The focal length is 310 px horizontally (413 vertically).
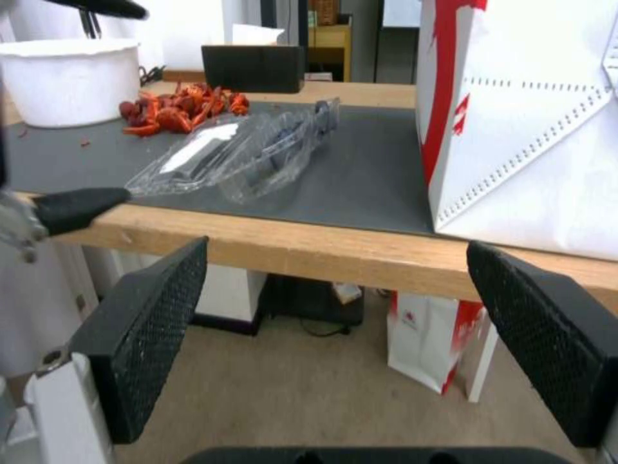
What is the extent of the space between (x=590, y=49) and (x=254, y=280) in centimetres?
116.5

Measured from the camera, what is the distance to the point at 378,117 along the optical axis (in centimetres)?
57.8

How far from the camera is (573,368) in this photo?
7.5cm

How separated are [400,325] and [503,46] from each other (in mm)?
968

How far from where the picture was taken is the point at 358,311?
51.41 inches

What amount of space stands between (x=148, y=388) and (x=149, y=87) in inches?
34.81

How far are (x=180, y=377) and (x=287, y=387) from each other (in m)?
0.399

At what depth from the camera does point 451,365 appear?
3.475 ft

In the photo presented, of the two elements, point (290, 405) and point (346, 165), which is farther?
point (290, 405)

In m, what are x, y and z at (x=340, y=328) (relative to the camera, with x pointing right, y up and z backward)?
(0.130, -0.287, -1.324)

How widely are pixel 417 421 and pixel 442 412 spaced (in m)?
0.096

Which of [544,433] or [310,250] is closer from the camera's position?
[310,250]

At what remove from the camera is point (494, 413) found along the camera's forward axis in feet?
3.487

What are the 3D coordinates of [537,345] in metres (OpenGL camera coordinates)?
(0.064, -0.022, -0.087)

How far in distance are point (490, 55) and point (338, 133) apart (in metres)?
0.292

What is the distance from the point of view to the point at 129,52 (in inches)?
21.72

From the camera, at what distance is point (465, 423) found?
3.402ft

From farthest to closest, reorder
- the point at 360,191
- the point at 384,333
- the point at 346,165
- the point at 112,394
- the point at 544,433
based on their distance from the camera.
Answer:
the point at 384,333
the point at 544,433
the point at 346,165
the point at 360,191
the point at 112,394

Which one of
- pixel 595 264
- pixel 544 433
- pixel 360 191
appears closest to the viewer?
pixel 595 264

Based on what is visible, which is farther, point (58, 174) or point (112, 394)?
point (58, 174)

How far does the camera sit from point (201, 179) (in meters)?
0.320

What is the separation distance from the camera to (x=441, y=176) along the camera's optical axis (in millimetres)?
265

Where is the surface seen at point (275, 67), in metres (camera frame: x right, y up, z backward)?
(-0.079, 0.298, -0.730)
